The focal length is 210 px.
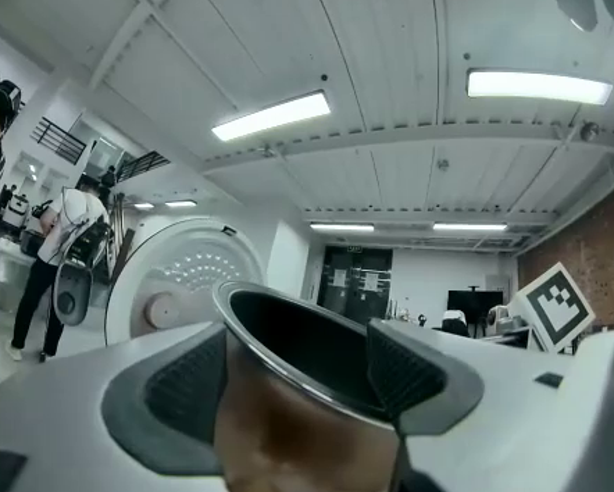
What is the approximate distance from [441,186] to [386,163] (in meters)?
0.965

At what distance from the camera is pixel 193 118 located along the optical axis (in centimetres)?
204.7

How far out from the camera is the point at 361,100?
160.0 centimetres

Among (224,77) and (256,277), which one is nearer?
(256,277)

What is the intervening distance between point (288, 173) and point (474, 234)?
3.682m

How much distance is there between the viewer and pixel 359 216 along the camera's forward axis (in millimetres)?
3853

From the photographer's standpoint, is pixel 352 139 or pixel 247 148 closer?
pixel 352 139

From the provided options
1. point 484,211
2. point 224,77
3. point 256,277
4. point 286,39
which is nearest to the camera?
point 256,277

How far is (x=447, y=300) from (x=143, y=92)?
6.025 metres

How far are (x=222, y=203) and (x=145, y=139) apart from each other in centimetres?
226.0

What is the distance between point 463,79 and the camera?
1142mm

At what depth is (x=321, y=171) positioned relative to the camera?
2845mm

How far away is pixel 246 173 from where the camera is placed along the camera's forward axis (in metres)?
3.175

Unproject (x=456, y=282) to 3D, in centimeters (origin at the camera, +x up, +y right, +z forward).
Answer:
(-81.9, 306.6, 384.2)

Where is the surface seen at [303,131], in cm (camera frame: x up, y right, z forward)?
(127.5, -3.0, 211.1)

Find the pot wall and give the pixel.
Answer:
(297, 459)

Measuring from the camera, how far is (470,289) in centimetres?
373.8

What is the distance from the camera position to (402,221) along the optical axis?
3.509 meters
